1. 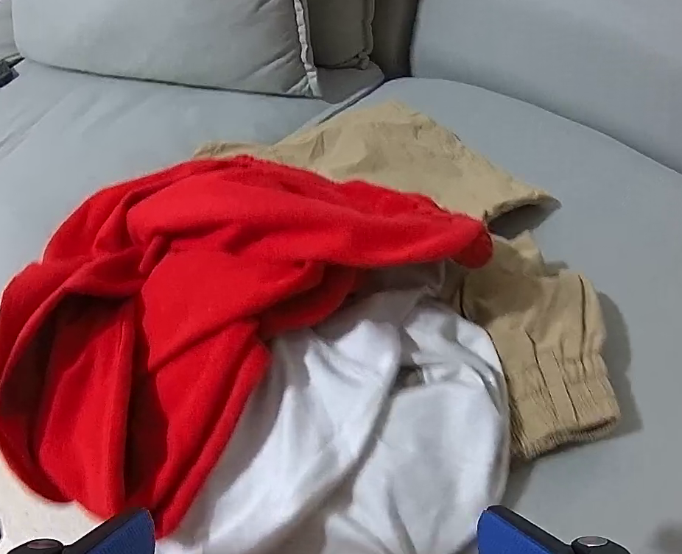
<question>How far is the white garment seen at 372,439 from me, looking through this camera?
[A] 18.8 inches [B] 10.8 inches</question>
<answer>[B]</answer>
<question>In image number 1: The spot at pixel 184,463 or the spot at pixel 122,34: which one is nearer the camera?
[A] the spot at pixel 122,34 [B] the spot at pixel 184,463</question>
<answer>[B]</answer>
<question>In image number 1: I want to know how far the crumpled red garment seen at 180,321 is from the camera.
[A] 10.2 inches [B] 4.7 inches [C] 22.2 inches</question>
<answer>[A]</answer>
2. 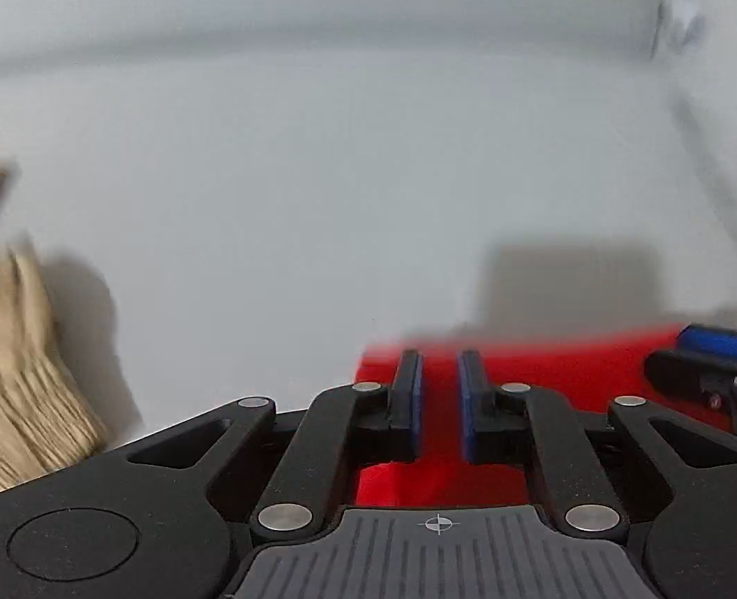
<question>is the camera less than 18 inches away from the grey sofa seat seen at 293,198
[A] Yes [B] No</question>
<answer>[A]</answer>
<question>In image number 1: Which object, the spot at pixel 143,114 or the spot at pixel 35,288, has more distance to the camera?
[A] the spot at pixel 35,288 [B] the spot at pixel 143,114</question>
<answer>[B]</answer>
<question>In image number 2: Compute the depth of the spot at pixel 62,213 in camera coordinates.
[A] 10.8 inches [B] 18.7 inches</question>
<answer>[A]</answer>
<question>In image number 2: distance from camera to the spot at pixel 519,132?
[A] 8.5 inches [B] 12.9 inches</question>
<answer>[B]</answer>
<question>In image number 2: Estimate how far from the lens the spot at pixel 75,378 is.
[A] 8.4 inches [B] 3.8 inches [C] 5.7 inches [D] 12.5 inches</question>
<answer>[A]</answer>
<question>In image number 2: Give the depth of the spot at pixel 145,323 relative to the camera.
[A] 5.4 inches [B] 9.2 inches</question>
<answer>[B]</answer>
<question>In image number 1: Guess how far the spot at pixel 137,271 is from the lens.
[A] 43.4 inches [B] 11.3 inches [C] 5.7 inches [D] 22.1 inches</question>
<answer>[B]</answer>
